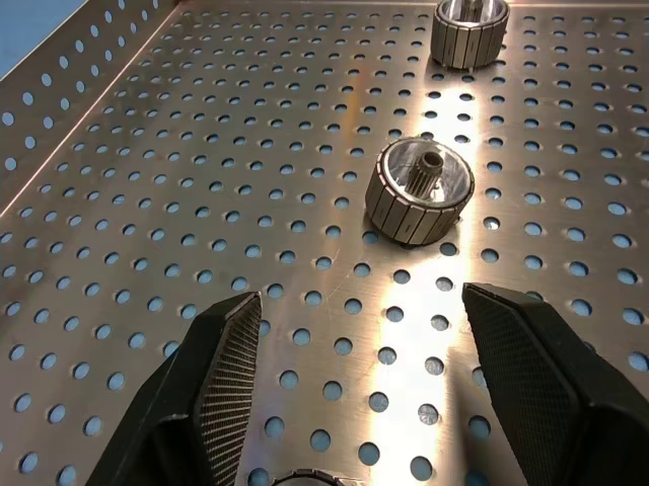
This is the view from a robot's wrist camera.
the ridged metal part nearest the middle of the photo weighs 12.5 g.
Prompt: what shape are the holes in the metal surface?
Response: the holes are round.

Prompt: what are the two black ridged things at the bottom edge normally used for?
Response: gripping objects

Prompt: distance the metal roller @ 418,191 and the spot at 68,253
Response: That's roughly 15.2 centimeters.

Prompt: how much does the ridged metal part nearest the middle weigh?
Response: 12.5 g

Prompt: Quick one: depth of the metal roller @ 418,191?
Response: I'd estimate 14.4 centimeters.

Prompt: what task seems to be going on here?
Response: picking up small metal parts

